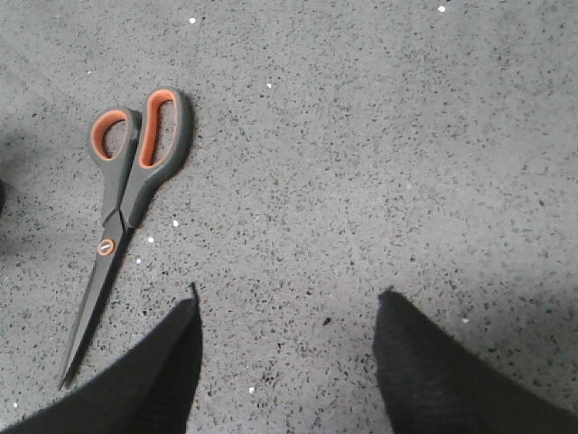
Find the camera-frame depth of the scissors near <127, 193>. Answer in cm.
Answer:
That's 28 centimetres.
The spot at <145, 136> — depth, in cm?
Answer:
I'd estimate 30 centimetres.
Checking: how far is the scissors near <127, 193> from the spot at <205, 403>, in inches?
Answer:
Straight line: 5 inches.
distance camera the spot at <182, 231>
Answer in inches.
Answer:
About 11 inches from the camera.
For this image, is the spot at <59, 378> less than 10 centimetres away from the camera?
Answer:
no
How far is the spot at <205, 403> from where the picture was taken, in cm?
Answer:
Looks like 22 centimetres.
